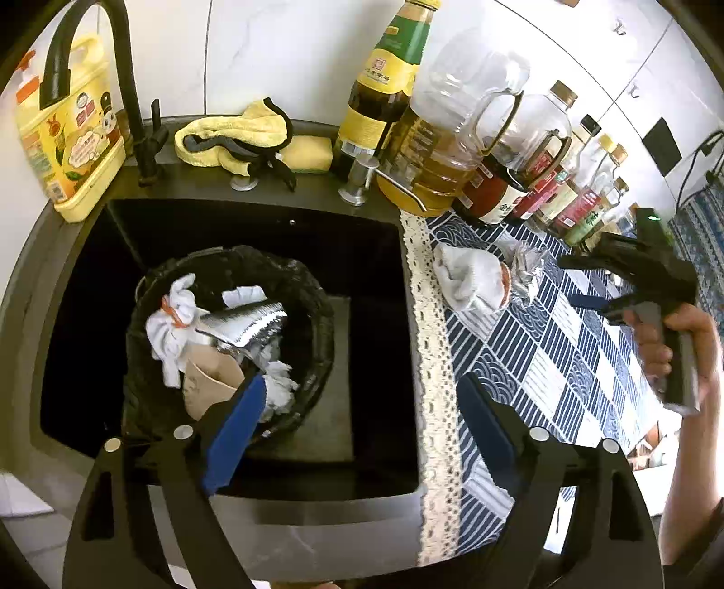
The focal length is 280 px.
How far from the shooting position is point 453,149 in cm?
26.6

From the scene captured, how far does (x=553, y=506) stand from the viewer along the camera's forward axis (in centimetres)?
4.3

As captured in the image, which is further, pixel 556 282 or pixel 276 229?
pixel 556 282

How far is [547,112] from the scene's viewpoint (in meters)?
0.226

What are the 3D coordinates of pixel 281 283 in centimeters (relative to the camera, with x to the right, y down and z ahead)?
(-10.0, -2.3, 33.1)

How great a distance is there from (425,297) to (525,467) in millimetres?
246

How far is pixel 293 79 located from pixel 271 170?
0.443 ft

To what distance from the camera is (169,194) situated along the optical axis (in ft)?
0.877

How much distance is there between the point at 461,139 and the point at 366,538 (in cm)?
40.5

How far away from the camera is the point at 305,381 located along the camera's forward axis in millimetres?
277

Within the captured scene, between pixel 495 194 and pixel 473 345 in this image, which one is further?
pixel 495 194

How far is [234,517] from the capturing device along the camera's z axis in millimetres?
158

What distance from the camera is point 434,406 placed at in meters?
0.248

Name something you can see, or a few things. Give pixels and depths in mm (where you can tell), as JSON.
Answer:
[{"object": "yellow detergent jug", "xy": [68, 141]}, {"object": "yellow cloth", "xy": [235, 141], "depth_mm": 284}, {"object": "orange band", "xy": [505, 285]}, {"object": "dark sink", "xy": [362, 254], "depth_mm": 384}, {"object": "black faucet", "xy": [131, 91]}, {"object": "black-lined trash bin", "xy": [317, 308], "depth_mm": 311}]

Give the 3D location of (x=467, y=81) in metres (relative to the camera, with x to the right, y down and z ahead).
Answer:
(0.119, -0.253, 0.229)

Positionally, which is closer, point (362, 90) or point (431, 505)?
point (431, 505)

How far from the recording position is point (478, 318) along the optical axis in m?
0.316

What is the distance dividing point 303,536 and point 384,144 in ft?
1.389
